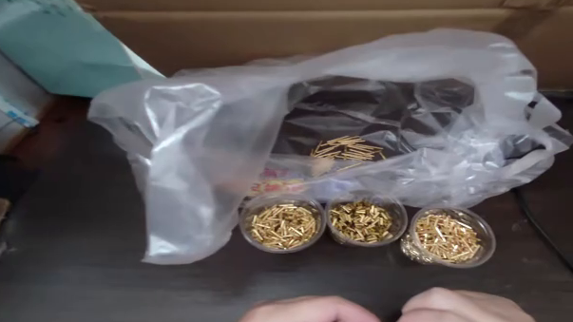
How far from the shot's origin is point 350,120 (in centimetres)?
36.0

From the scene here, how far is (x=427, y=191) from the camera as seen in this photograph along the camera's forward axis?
27.8 cm

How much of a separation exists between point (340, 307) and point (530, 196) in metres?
0.284

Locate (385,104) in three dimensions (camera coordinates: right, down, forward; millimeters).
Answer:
(120, -90, 366)

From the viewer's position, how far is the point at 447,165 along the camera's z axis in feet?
0.932

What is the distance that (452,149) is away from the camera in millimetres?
303

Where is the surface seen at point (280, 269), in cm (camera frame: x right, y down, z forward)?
(-0.5, 12.9, 26.5)

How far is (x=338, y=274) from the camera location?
0.854ft

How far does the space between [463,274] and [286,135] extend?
0.256 meters

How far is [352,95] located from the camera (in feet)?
1.197

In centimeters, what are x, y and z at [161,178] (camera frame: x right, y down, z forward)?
(-5.4, 1.1, 13.8)

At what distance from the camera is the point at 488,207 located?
1.001ft

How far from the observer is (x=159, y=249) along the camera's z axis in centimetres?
14.4

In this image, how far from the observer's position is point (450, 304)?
15.8 centimetres
